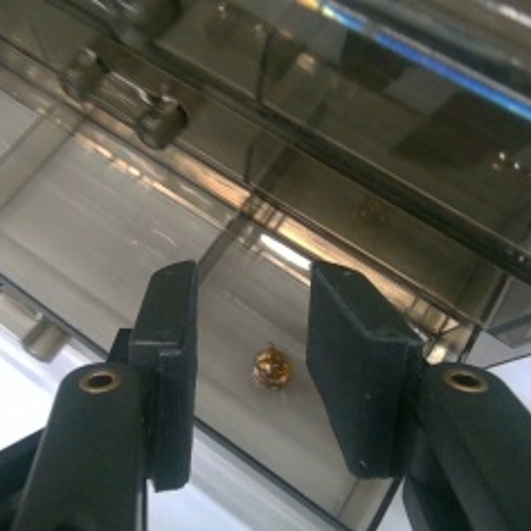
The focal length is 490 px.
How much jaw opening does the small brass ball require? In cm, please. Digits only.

1.3

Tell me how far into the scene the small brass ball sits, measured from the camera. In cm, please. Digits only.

14.9

